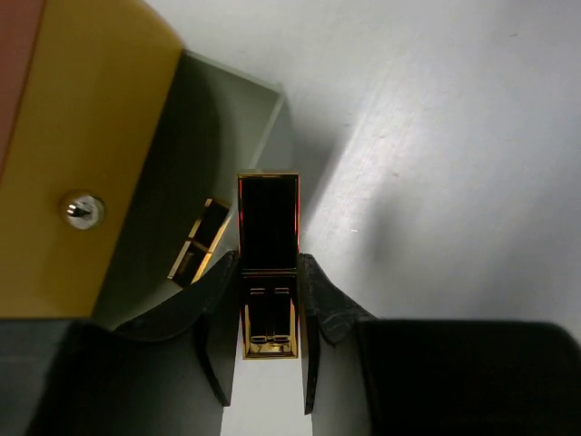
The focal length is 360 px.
How far is the spot at pixel column 83, row 164 from where the picture was taken, in centimeters?
18.7 centimetres.
Measure the straight-line distance from the spot at pixel column 220, row 315 to the gold-and-black lipstick @ column 269, row 218. Use centimeters.
4.8 centimetres.
Tell me which of the spot at pixel column 319, row 302 and the gold-and-black lipstick @ column 269, row 218 is more distant from the lens.
The gold-and-black lipstick @ column 269, row 218.
Can you tell if the spot at pixel column 196, row 104 is more than 10 centimetres away from the camera?
Yep.
